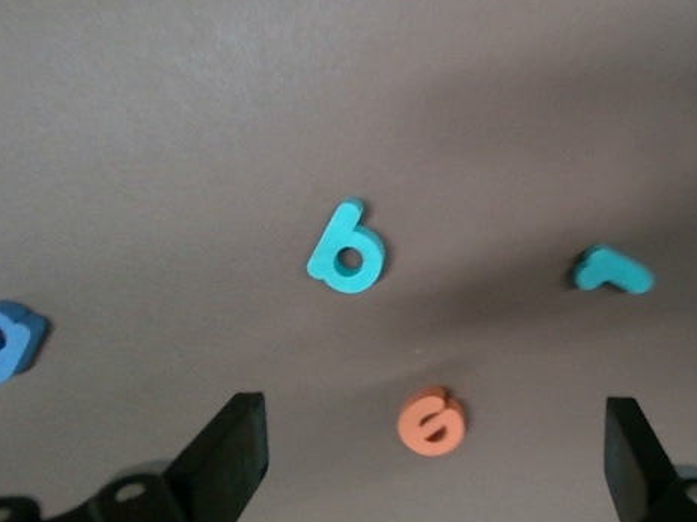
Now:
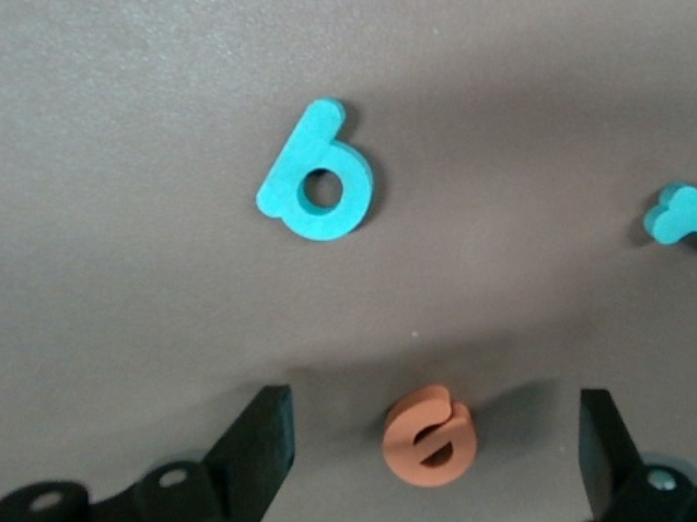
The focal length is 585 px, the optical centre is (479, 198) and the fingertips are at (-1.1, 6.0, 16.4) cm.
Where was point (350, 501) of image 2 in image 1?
[377, 463]
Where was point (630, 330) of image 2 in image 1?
[568, 347]
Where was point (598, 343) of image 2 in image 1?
[546, 357]
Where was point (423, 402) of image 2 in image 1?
[426, 397]
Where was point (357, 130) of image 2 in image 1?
[372, 217]
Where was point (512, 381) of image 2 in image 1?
[487, 381]
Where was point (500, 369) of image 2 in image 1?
[478, 374]
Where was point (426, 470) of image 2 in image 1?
[429, 444]
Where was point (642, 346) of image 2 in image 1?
[577, 358]
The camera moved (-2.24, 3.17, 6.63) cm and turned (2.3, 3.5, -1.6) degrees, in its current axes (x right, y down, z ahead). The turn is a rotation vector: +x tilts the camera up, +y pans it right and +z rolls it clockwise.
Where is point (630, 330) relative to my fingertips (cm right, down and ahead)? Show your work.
Match in image 1: (568, 347)
Lens distortion: small
With the camera's turn undone = (568, 347) rotated by (-2.3, -3.5, 1.6) degrees = (528, 373)
Shift in x = 528 − 630 = -102 px
Pixels from centre = 528 − 479 = 49 px
Depth = (focal length × move right − pixels from centre × move ahead) / shift = (585 × (-2.24) − 49 × 6.63) / (-102) = (-1310.4 − 324.87) / (-102) = -1635.27 / (-102) = 16.0 cm
Right of the camera = (x − centre x) × depth / focal length = (630 − 479) × 16.0 / 585 = 4.1 cm
Down from the camera = (y − centre y) × depth / focal length = (330 − 198) × 16.0 / 585 = 3.6 cm
Offset = (right, down, depth) − fingertips = (4.1, 3.6, 16.0) − (-1.1, 6.0, 16.4) = (5.2, -2.4, -0.4) cm
If I closed now, would that point be between the fingertips? no
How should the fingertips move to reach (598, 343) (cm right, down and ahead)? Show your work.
Match in image 1: (546, 357)
Lens distortion: small
With the camera's turn undone = (546, 357) rotated by (-2.3, -3.5, 1.6) degrees = (506, 383)
Shift in x = 506 − 598 = -92 px
Pixels from centre = 506 − 479 = 27 px
Depth = (focal length × move right − pixels from centre × move ahead) / shift = (585 × (-2.24) − 27 × 6.63) / (-92) = (-1310.4 − 179.01) / (-92) = -1489.41 / (-92) = 16.2 cm
Right of the camera = (x − centre x) × depth / focal length = (598 − 479) × 16.2 / 585 = 3.3 cm
Down from the camera = (y − centre y) × depth / focal length = (343 − 198) × 16.2 / 585 = 4.0 cm
Offset = (right, down, depth) − fingertips = (3.3, 4.0, 16.2) − (-1.1, 6.0, 16.4) = (4.4, -2.0, -0.2) cm
If I closed now, would that point be between the fingertips? no
